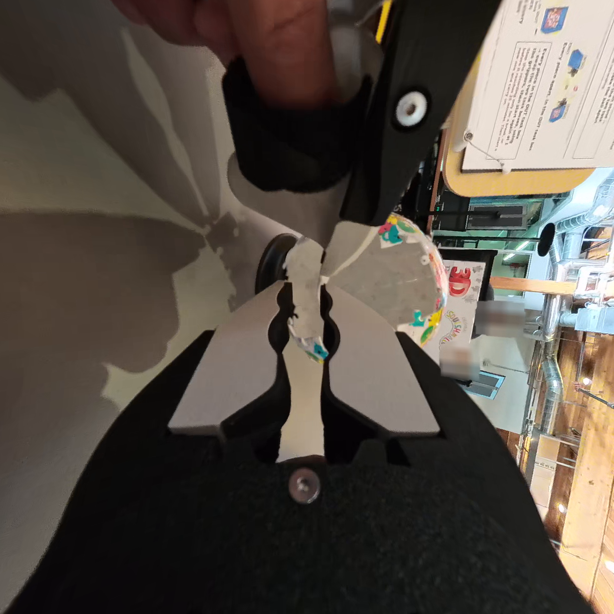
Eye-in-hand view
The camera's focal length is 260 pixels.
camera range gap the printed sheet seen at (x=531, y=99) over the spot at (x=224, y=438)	285 millimetres.
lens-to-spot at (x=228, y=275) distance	175 millimetres.
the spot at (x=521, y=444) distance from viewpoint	4896 millimetres.
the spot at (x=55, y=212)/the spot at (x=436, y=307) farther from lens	The spot at (x=436, y=307).
